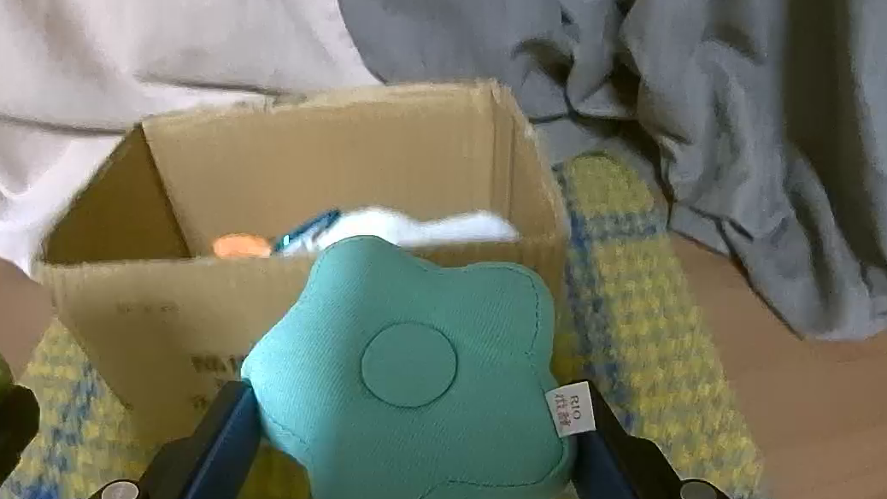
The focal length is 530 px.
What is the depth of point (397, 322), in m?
0.118
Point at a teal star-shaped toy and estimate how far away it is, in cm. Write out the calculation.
Location: (406, 379)
Opposite edges: (264, 429), (551, 346)
Size in the image = √((551 - 264)² + (429 - 346)²) = 299 px
Physical size ≈ 6.6 cm
Distance = focal length × physical size / size in the image = 530 × 6.6 / 299 = 11.7 cm
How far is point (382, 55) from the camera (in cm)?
45.9
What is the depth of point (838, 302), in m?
0.292
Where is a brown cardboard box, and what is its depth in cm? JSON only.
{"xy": [164, 318], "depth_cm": 21.2}
